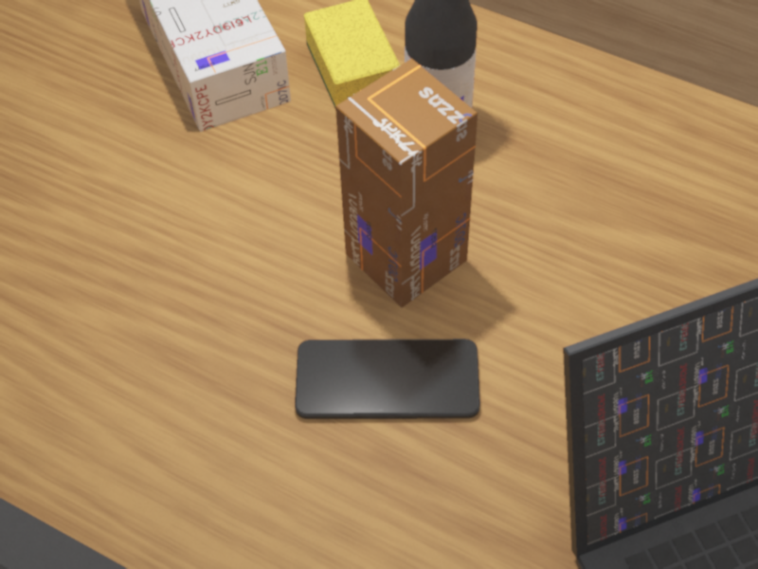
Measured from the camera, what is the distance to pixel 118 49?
1.19 meters

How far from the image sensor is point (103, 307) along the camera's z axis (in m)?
1.02

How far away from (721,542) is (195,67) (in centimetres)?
59.1

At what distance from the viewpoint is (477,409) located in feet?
3.13

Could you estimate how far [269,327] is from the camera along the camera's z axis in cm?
101.0

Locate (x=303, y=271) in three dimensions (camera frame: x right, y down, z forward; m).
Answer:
(-0.064, -0.011, 1.041)

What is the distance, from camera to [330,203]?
1082 mm

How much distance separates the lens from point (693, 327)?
30.78 inches

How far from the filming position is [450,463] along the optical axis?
0.94 m

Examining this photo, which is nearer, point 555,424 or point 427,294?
point 555,424

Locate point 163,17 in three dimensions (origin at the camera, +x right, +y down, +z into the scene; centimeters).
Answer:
(-19.7, -24.3, 112.3)

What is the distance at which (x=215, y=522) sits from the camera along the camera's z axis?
2.999 feet

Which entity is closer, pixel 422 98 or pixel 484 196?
pixel 422 98

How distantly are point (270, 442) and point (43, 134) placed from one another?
39.0cm

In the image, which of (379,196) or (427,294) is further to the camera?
(427,294)

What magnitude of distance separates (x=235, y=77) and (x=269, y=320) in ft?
0.76

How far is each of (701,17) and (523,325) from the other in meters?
0.71
